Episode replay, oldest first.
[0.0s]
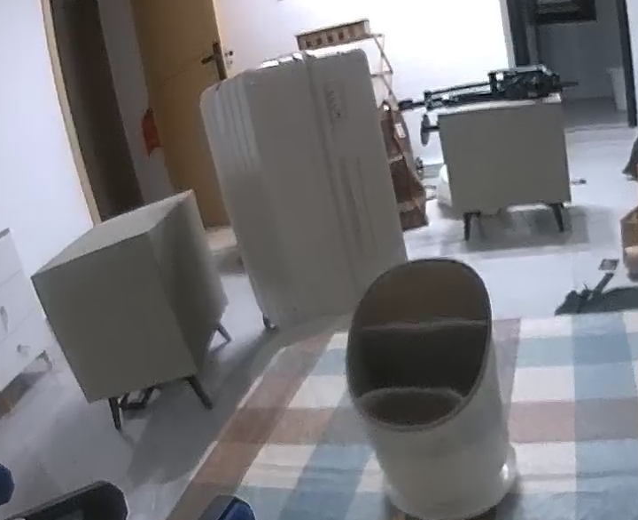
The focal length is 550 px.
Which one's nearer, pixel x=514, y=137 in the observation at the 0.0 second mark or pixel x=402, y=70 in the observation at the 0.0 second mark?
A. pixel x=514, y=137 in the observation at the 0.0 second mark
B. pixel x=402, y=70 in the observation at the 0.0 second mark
A
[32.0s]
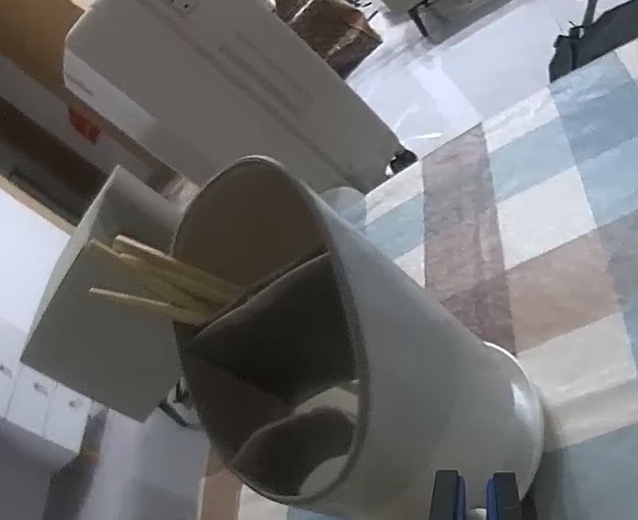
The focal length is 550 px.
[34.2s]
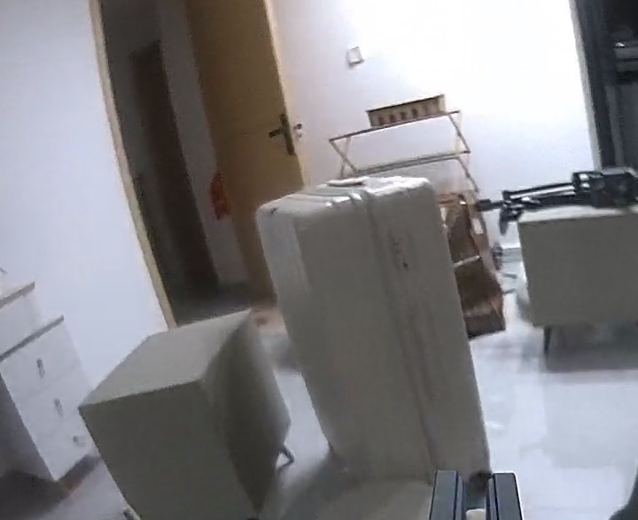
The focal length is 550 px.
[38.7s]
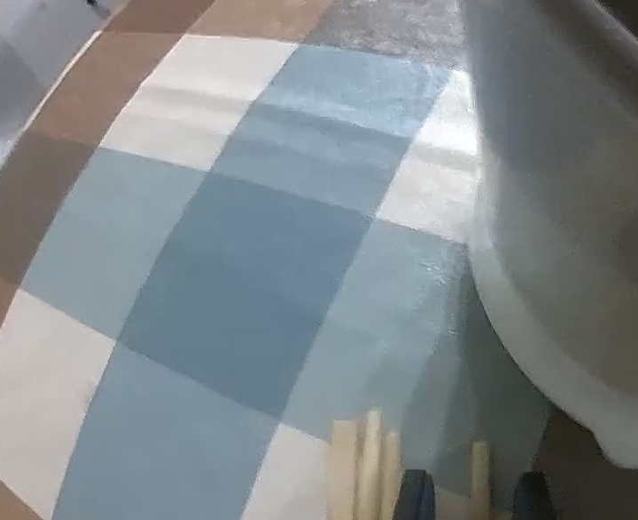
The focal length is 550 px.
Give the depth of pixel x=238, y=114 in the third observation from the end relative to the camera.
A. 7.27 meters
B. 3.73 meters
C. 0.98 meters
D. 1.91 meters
C
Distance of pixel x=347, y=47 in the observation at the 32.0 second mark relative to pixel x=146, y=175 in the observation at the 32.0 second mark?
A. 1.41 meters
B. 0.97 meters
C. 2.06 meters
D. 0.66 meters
C
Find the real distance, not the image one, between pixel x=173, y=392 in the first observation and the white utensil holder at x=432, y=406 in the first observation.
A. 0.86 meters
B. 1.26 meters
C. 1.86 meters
B
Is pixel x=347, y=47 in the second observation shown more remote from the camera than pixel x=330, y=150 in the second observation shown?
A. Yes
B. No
A
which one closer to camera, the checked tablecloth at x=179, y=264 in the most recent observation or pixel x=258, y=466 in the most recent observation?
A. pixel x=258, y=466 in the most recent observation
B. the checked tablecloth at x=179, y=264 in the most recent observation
A
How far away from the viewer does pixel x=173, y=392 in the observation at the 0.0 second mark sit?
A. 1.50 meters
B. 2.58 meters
A
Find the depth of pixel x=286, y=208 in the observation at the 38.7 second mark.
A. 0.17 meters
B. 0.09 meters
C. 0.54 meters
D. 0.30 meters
A
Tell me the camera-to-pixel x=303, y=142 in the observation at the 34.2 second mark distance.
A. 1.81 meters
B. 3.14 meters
B
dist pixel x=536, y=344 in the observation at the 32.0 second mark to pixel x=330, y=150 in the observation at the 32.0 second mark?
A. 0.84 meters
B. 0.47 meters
A
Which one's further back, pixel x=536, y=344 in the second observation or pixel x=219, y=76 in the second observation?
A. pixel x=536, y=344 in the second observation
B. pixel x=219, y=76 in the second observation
B
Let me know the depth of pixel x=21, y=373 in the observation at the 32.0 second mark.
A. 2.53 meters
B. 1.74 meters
B
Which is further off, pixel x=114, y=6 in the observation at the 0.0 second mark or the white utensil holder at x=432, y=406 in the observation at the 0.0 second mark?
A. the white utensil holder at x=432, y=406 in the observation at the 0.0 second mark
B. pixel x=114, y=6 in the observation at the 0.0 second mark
B
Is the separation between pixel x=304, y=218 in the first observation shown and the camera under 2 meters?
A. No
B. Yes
B
